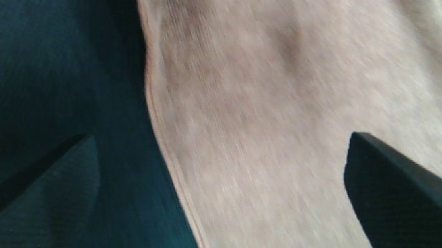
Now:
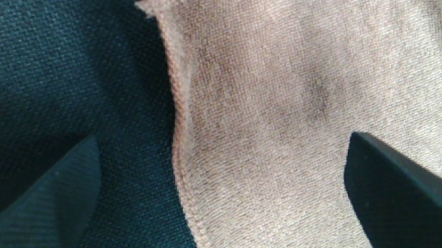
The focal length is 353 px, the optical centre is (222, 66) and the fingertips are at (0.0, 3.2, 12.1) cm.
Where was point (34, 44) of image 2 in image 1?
out of view
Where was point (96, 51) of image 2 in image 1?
out of view
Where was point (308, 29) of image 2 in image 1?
out of view
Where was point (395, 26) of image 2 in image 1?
out of view
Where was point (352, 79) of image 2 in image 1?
[308, 26]
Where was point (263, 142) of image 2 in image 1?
[229, 83]
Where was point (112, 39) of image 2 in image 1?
out of view
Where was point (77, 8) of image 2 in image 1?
out of view
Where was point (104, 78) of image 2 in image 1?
[83, 21]
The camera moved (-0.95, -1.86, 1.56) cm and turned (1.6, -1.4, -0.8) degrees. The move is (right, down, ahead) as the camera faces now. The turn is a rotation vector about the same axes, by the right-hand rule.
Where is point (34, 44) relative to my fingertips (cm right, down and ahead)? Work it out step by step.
Same point in image 1: out of view, so can't triangulate
Estimated depth ≈ 11.2 cm
Right of the camera = (x - centre x) · depth / focal length = (34 - 222) · 11.2 / 353 = -6.0 cm
Down from the camera = (y - centre y) · depth / focal length = (44 - 66) · 11.2 / 353 = -0.7 cm
Offset = (right, down, depth) - fingertips = (-6.0, -0.7, 11.2) - (0.0, 3.2, 12.1) = (-6.0, -3.9, -0.9) cm
Between the fingers? no
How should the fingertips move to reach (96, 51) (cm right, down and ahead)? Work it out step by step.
Same point in image 1: out of view, so can't triangulate
Estimated depth ≈ 11.7 cm
Right of the camera = (x - centre x) · depth / focal length = (96 - 222) · 11.7 / 353 = -4.2 cm
Down from the camera = (y - centre y) · depth / focal length = (51 - 66) · 11.7 / 353 = -0.5 cm
Offset = (right, down, depth) - fingertips = (-4.2, -0.5, 11.7) - (0.0, 3.2, 12.1) = (-4.2, -3.7, -0.4) cm
Between the fingers? no
